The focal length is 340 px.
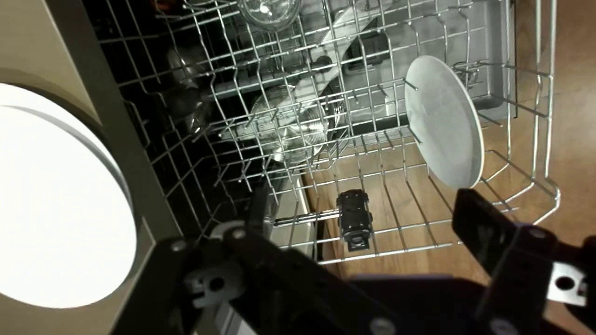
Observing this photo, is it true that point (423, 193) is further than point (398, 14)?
Yes

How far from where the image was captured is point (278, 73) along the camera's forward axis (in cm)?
54.9

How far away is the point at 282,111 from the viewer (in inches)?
24.61

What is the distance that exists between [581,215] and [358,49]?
1209 mm

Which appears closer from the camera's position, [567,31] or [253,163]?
[253,163]

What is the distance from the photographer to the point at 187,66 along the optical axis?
1.904ft

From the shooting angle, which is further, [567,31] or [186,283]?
[567,31]

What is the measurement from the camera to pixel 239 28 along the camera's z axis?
56.4 cm

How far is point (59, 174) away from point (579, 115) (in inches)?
55.53

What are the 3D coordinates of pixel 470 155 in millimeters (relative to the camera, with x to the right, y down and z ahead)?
(222, -16, 446)

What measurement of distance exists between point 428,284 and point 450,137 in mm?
438

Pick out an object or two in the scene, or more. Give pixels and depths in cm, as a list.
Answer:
- plate (443, 122): 49.4 cm

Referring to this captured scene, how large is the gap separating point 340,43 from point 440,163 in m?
0.255

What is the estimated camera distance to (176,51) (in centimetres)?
57.4

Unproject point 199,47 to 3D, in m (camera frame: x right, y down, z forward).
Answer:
(-0.170, -0.204, 0.577)

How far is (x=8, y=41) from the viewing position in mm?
350

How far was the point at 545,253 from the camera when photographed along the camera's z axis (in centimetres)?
10.6

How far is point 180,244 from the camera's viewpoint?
0.107 metres
